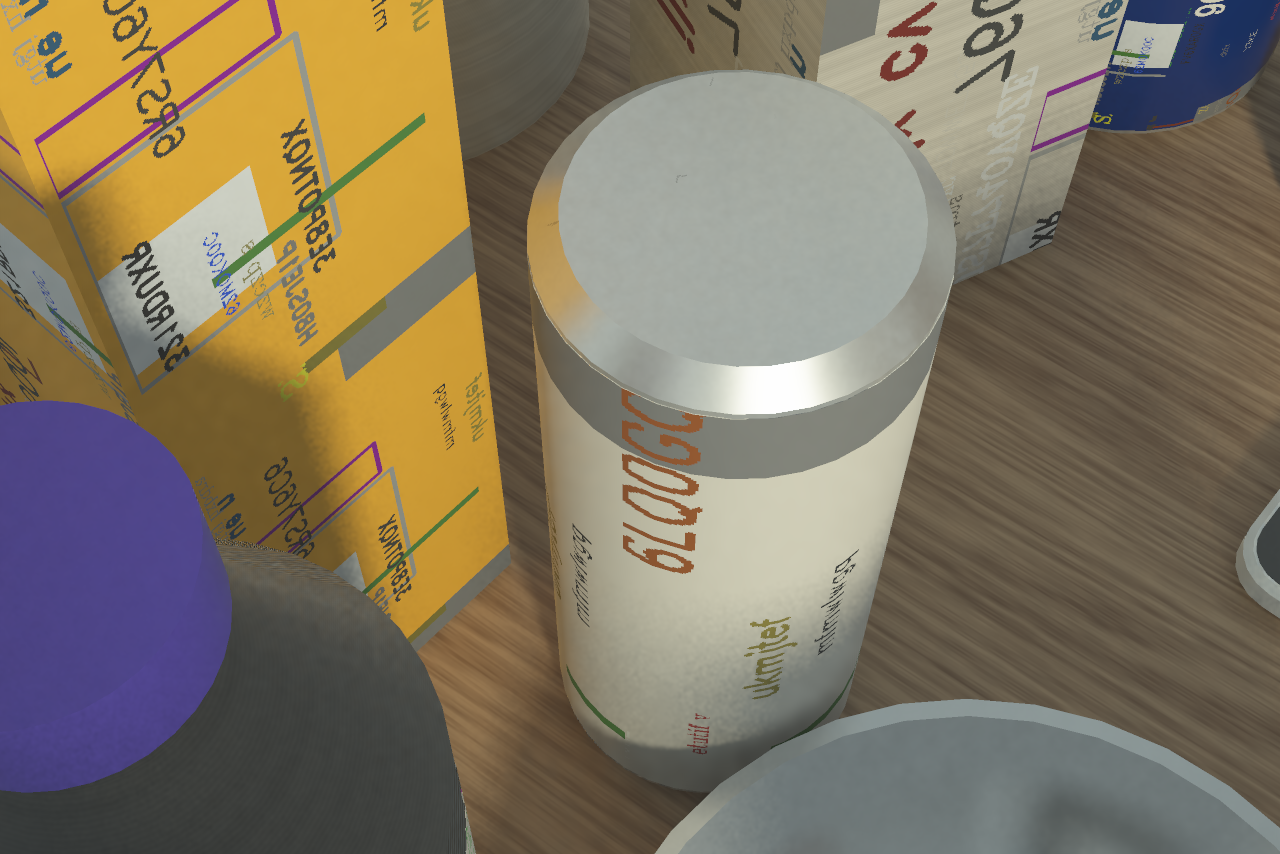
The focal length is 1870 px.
The point at [955, 566] and the can at [727, 404]: which one is nearer to the camera?
=> The can at [727, 404]
Please tell me the depth of the point at [1136, 233] as seen from the camera. [centimetres]
=> 39.3 centimetres
What's the camera's distance to the point at [566, 562]? [centimetres]
=> 28.0 centimetres
State how much farther from the camera the point at [1108, 806] is than the point at [292, 630]. [centimetres]
=> 12.6 centimetres
In this picture, how far from the camera is the point at [979, 146]? [centimetres]
=> 34.6 centimetres
